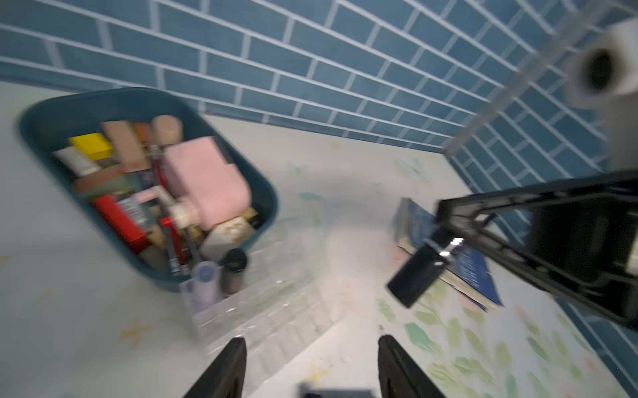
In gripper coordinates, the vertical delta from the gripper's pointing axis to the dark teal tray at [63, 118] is 6.5 centimetres up.
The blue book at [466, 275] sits 42.7 centimetres from the gripper's fingertips.
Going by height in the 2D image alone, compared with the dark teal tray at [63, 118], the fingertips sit lower.
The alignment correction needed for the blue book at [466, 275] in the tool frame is 28.4 centimetres to the right and 19.3 centimetres down.
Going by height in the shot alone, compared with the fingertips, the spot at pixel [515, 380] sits lower.
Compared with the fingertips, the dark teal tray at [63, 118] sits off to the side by 27.6 centimetres to the left.
